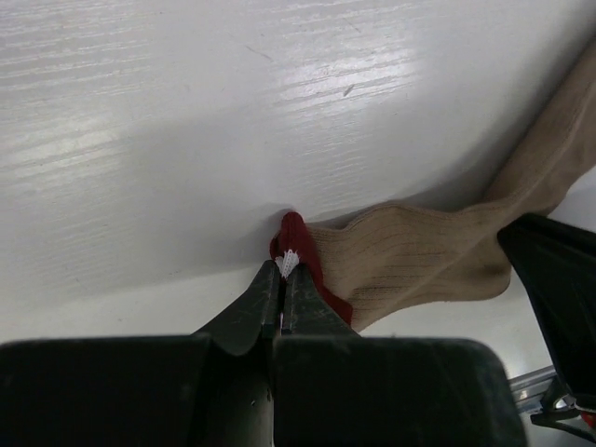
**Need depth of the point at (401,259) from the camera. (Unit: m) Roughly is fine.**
0.17 metres

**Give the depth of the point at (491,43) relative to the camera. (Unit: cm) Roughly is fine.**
12 centimetres

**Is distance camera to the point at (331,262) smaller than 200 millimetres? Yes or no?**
yes

